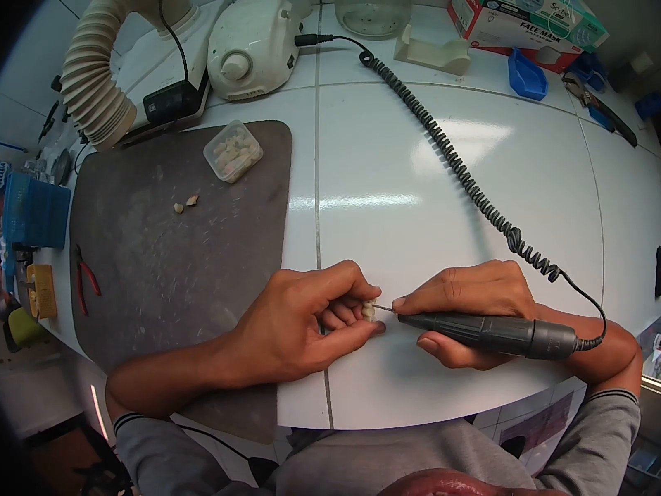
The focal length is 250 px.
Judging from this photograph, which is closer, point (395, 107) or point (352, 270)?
point (352, 270)

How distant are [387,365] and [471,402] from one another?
118 mm

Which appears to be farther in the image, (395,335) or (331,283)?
(395,335)

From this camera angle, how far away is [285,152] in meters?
0.248

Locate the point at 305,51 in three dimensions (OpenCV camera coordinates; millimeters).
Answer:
(-39, -252, 255)

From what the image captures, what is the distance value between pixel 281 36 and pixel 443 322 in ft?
1.048

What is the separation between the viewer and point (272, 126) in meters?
0.253

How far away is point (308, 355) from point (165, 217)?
0.236m

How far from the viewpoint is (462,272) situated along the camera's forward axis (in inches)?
6.92

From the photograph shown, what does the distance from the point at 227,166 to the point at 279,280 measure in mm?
143

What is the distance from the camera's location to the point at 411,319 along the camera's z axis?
0.612 feet

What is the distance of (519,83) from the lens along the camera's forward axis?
20.8cm

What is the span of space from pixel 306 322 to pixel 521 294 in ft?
0.518

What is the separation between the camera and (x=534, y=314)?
5.82 inches

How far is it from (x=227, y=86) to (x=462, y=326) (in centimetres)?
32.8

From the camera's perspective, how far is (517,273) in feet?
0.516

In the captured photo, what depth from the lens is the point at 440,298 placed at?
16.3 cm

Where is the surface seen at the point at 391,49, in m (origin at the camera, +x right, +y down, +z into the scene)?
(0.072, -0.254, 0.243)

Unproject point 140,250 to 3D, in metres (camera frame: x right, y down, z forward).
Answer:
(-0.256, 0.005, 0.270)

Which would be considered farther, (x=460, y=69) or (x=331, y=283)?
(x=460, y=69)

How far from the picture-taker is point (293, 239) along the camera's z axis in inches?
9.79
